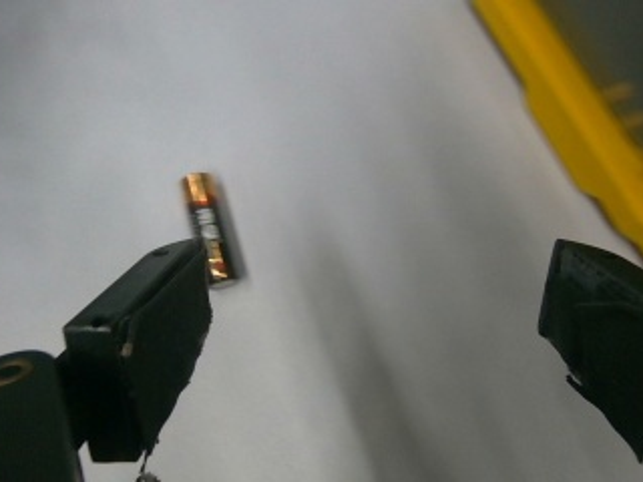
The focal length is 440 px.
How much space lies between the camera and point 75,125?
210 mm

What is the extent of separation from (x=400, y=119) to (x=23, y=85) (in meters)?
0.186

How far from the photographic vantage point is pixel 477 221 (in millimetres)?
196

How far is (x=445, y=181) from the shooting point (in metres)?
0.201

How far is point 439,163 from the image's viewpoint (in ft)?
0.669

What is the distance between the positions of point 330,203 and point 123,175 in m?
0.096

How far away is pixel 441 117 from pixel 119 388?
0.189 meters

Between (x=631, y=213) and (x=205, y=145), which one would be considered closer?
(x=631, y=213)

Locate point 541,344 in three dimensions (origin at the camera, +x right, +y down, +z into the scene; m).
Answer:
(0.093, 0.044, 0.181)

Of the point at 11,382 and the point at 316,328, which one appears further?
the point at 316,328

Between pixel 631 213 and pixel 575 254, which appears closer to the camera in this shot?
pixel 575 254

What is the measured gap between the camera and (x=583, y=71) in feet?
0.611

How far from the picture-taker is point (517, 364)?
17.9cm

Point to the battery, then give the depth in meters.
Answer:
(209, 229), 0.181 meters

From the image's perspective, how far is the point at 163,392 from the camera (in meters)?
0.074

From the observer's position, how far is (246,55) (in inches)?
8.68

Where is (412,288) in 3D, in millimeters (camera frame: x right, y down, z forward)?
(40, 20, 188)

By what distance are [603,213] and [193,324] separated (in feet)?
0.632
